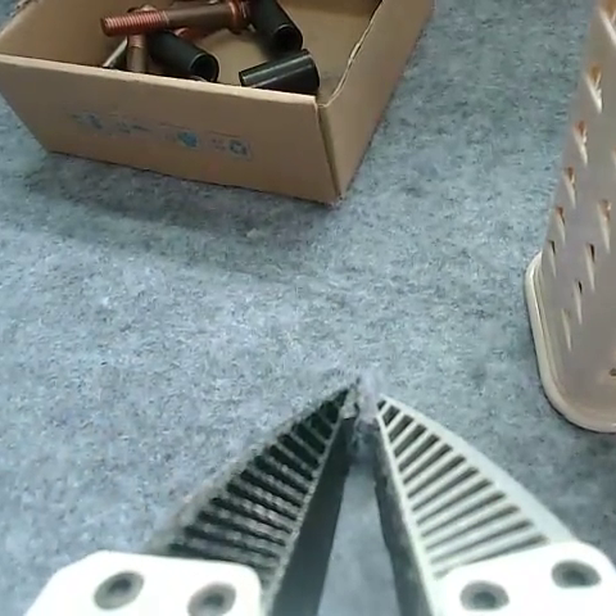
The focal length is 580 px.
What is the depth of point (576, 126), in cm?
14.8
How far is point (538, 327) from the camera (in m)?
0.19
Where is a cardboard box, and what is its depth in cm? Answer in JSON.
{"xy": [207, 128], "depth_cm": 22.3}
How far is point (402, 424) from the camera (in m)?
0.12
